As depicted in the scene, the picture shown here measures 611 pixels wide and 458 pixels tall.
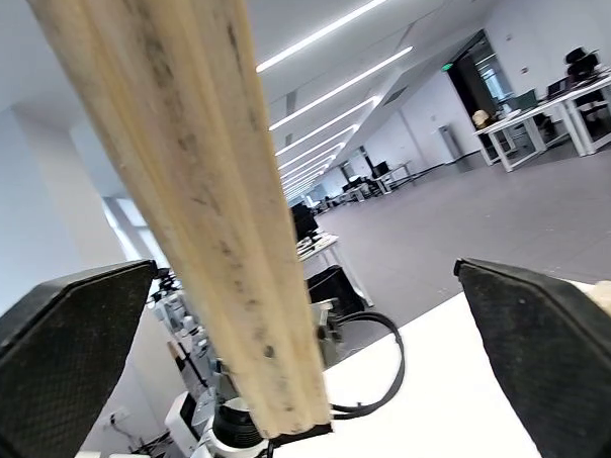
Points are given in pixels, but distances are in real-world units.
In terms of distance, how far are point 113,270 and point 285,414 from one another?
10.4 centimetres

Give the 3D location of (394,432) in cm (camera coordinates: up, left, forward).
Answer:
(-31.8, -13.8, 46.0)

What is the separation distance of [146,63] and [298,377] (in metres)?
0.120

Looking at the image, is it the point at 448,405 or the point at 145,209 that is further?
the point at 448,405

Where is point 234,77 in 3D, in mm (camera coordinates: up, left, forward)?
(34, 16, 72)

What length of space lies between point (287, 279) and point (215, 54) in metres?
0.067

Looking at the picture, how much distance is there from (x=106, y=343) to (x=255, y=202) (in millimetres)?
53

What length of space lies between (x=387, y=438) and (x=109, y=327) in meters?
0.513

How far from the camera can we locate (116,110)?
0.227ft

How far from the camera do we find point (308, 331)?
0.386 feet

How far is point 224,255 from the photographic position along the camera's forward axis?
0.323 ft

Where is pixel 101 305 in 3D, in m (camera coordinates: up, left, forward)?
(-0.018, 0.048, 0.072)

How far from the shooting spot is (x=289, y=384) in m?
0.129

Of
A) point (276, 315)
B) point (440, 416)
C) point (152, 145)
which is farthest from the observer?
point (440, 416)

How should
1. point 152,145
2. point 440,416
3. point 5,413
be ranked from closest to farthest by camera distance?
point 5,413 < point 152,145 < point 440,416

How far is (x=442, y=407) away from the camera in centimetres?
45.4

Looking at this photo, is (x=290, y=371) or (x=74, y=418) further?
(x=290, y=371)

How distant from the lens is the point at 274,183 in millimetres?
93

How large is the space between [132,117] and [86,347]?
5.1 centimetres

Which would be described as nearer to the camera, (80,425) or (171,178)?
(80,425)

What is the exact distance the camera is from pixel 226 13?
0.066m

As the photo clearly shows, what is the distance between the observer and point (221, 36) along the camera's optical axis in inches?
2.66

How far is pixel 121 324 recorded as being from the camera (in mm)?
79
